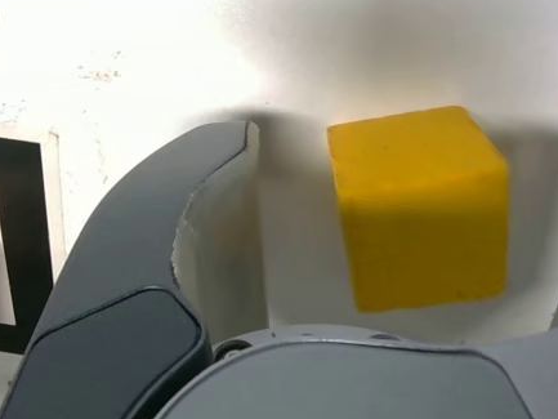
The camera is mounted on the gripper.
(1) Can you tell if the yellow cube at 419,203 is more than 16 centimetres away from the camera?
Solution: No
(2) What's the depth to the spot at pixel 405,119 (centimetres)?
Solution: About 14.7 centimetres
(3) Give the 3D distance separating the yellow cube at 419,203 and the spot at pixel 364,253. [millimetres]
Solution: About 19 millimetres
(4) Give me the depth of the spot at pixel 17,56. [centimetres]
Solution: About 14.5 centimetres
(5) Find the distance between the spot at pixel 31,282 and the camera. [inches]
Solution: About 7.6 inches
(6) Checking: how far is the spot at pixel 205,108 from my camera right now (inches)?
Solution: About 6.0 inches
